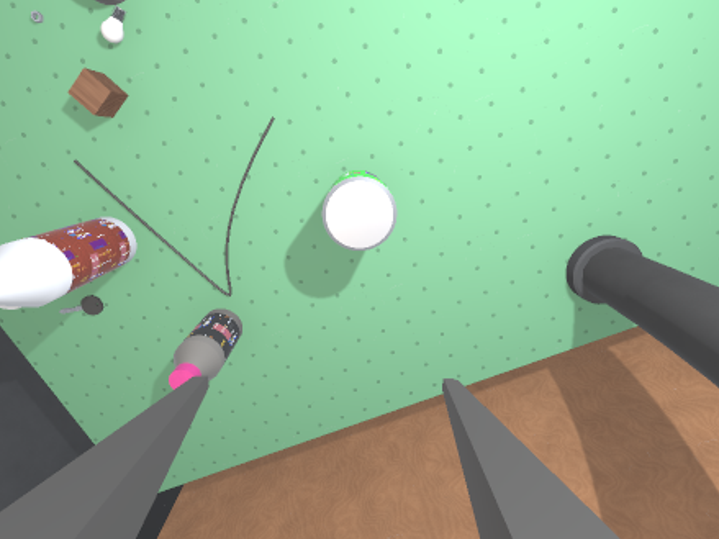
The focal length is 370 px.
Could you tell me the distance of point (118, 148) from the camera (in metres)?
0.438

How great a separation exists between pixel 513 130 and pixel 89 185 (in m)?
0.525

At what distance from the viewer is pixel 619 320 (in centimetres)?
52.1

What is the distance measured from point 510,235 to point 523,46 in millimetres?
216

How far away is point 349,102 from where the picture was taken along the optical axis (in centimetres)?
42.6

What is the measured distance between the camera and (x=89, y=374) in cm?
53.7

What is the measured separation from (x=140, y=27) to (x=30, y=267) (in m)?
0.281

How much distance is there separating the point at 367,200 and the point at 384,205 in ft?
0.054

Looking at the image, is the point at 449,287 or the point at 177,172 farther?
the point at 449,287

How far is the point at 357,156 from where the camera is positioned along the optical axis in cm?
44.6

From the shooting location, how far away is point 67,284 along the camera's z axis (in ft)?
1.194

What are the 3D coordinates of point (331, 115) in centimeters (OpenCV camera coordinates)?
(-3.3, -18.2, 43.0)

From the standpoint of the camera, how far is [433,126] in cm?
43.6

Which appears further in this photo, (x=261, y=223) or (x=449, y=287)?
(x=449, y=287)

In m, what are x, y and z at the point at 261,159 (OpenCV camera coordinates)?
(-0.120, -0.134, 0.445)

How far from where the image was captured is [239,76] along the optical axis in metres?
0.416

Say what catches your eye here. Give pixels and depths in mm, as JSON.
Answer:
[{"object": "can", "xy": [359, 212], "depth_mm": 357}, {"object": "bulb", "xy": [113, 27], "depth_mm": 382}, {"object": "key", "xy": [87, 305], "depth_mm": 498}, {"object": "bottle", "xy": [207, 346], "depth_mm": 422}, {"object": "cube", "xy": [97, 94], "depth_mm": 389}]
